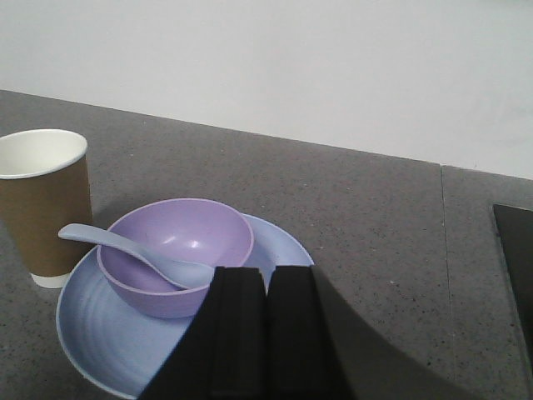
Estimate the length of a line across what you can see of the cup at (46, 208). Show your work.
Physical size ≈ 14.8 cm
Endpoints: (46, 129), (46, 287)
Apparent size = 287 - 129 = 158 px
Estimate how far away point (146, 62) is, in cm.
73.1
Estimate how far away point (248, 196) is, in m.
0.55
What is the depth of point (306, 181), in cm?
58.5
